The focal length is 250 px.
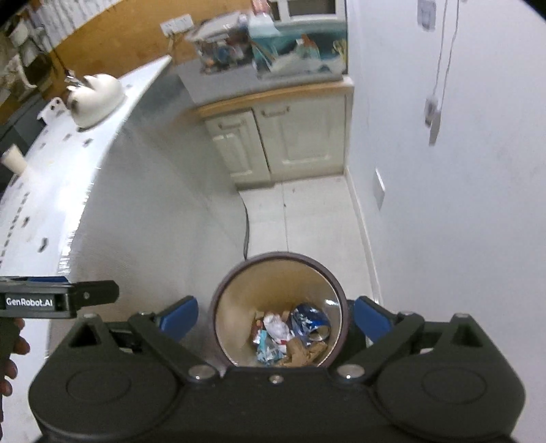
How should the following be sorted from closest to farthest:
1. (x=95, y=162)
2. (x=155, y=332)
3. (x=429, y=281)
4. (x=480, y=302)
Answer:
(x=155, y=332)
(x=480, y=302)
(x=95, y=162)
(x=429, y=281)

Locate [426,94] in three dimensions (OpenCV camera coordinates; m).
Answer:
(0.252, -0.242, 0.327)

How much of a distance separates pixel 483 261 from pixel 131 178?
60.1cm

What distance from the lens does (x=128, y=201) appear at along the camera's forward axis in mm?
405

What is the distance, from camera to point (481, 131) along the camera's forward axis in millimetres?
221

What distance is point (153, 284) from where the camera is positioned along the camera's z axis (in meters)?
0.444

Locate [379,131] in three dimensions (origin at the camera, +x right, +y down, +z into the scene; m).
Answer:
(0.275, -0.286, 0.609)

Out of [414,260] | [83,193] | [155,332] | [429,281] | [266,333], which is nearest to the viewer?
[155,332]

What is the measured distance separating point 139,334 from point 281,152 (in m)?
1.040

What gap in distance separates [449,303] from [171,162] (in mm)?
673

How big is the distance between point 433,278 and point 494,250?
0.201m

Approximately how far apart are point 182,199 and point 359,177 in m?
0.657

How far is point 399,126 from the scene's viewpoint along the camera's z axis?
0.474 m

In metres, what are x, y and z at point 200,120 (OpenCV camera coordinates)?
(-0.263, -0.390, 0.764)

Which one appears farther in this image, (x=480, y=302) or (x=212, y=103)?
(x=212, y=103)

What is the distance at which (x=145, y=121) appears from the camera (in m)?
0.474

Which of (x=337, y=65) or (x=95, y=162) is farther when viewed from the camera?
(x=337, y=65)

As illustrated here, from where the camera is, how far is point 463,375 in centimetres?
4.4

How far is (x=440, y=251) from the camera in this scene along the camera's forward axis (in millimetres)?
393

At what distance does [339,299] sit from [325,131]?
0.752 meters

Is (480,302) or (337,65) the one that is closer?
(480,302)

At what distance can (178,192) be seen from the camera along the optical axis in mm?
594

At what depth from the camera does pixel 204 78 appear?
873mm
